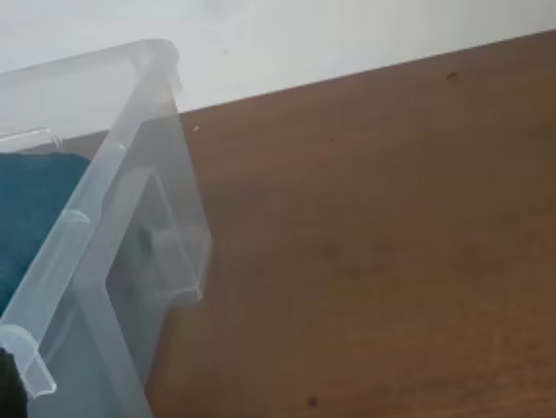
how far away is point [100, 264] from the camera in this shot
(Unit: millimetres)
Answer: 258 mm
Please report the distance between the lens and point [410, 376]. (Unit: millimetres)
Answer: 310 mm
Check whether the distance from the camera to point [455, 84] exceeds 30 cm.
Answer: yep
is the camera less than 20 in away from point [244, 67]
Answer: nope
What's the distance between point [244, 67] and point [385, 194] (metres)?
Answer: 0.235 m
